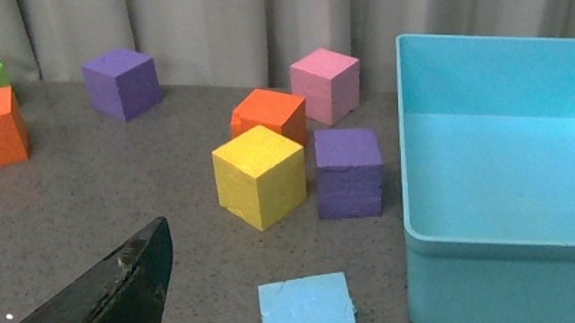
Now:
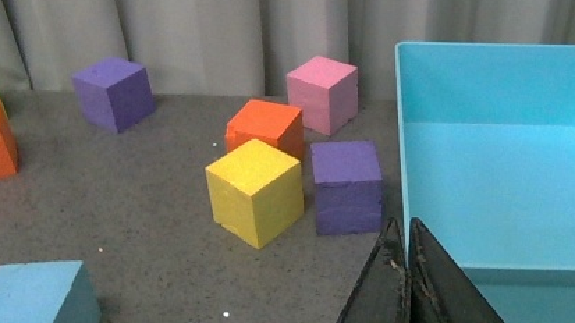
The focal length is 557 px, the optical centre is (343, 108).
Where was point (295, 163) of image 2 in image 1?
[299, 148]
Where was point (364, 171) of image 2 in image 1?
[365, 157]
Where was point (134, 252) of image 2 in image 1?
hidden
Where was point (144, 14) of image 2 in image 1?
[151, 7]
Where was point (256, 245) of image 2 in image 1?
[260, 227]
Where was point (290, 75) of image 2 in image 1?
[293, 67]
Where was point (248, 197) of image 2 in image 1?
[253, 179]
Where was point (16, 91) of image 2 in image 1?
[25, 81]
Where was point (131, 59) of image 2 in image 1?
[138, 50]
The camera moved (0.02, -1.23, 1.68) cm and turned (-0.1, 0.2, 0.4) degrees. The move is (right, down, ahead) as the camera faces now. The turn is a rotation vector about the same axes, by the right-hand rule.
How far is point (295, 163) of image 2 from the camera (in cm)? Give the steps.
Match in image 1: (299, 148)
Lens distortion: small
With the camera's turn undone = (299, 148) rotated by (0.1, -0.2, -0.4) degrees = (297, 147)
Shift in y = 147 − 163 = -16 px
Pixels from centre = 147 − 108 = 39 px
Depth = (focal length × move down − pixels from centre × move ahead) / shift = (557 × (-1.23) − 39 × 1.68) / (-16) = (-685.11 − 65.52) / (-16) = -750.63 / (-16) = 46.9 cm
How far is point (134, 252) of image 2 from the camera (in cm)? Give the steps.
Match in image 1: hidden, so can't triangulate
Depth by eye ≈ 47.4 cm
